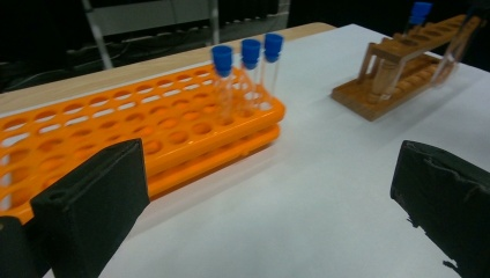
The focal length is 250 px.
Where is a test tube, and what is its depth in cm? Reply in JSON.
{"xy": [273, 45], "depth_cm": 20.0}
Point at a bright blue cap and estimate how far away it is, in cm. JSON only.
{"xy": [222, 51], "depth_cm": 18.1}
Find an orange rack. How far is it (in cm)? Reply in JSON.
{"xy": [161, 110], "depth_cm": 24.3}
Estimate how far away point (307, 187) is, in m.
0.237
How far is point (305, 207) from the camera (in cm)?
22.0
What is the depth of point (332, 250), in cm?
19.3
